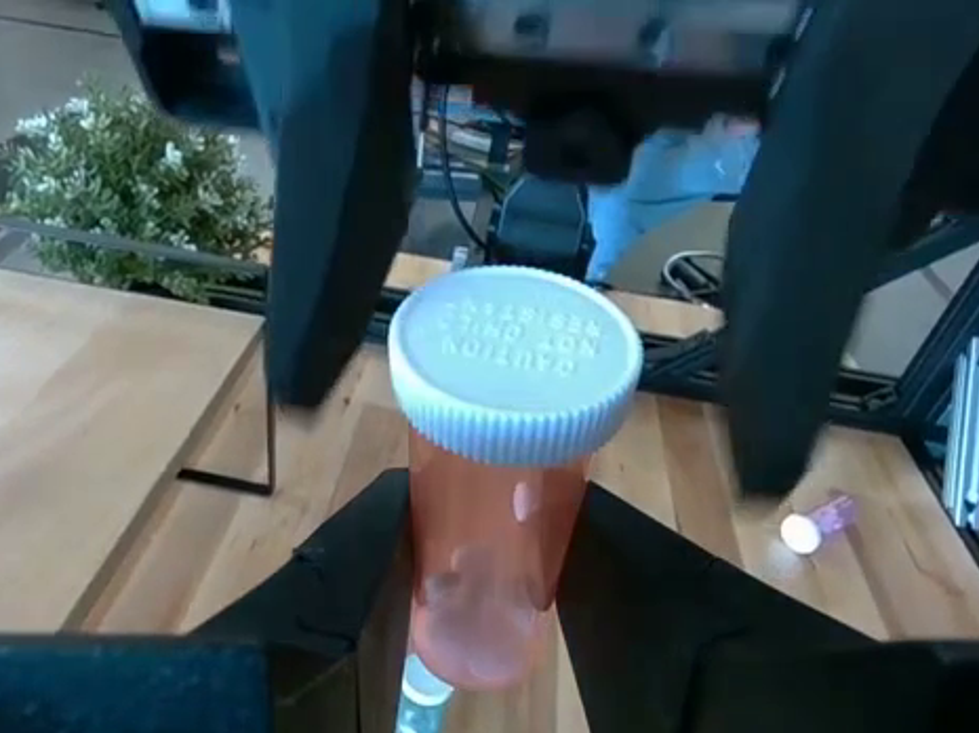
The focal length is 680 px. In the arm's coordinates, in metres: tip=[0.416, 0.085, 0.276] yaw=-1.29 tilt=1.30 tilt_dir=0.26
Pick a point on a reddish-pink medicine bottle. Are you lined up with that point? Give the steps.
Reddish-pink medicine bottle: pixel (493, 506)
Going straight down, the gripper lands at: (492, 503)
Offset right in the image ≈ -0.004 m
Offset up in the image ≈ -0.023 m
Image right, in the arm's axes = (cos(yaw), sin(yaw)) = (cos(-1.29), sin(-1.29)) = (0.277, -0.961)
Image up, in the arm's axes = (-sin(yaw), cos(yaw)) = (0.961, 0.277)
Move = offset right · image right + offset up · image up = -0.004 · (0.277, -0.961) + (-0.023) · (0.961, 0.277) = (-0.023, -0.003) m
Target = tip + move = (0.416, 0.085) + (-0.023, -0.003) = (0.393, 0.082) m
Length of the move = √((-0.023)² + (-0.003)²) = 0.023 m
Lined up (within 0.02 m)? 0.023 ≥ 0.02, so no
